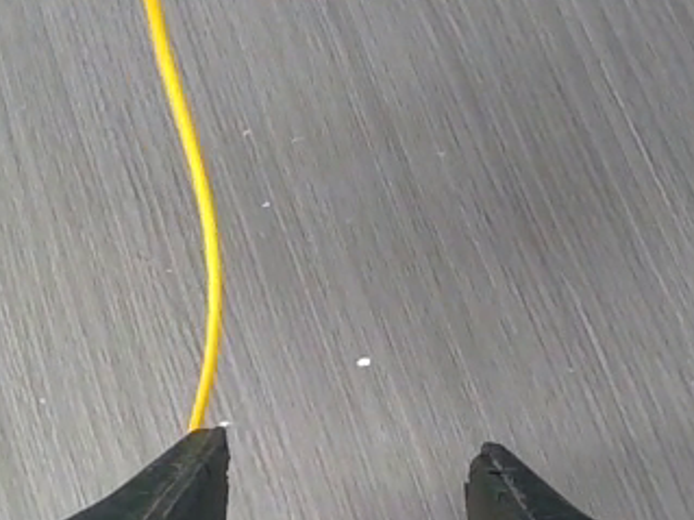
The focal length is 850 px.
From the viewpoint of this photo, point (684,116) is 36.9 cm away.
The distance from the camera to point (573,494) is 32.7 cm.
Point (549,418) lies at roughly 33.6 cm from the camera.
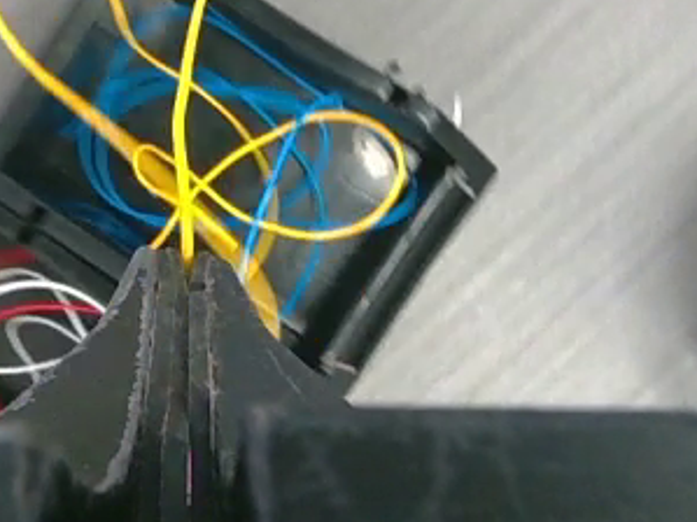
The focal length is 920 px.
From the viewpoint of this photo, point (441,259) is 42.9 cm away.
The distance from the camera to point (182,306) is 11.3 cm.
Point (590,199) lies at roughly 43.0 cm from the camera.
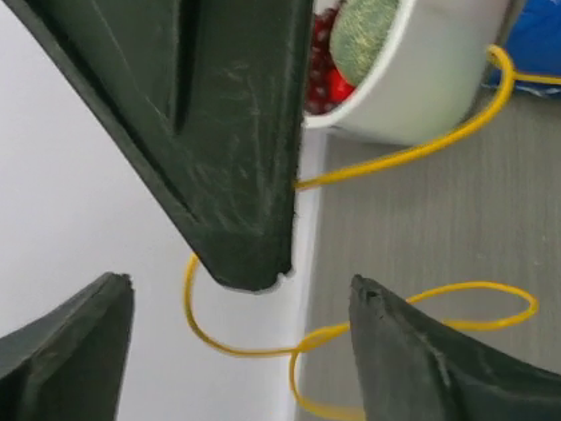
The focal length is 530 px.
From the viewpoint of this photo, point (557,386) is 7.4 cm away.
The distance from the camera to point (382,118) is 52.4 cm.
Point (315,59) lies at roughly 65.7 cm from the camera.
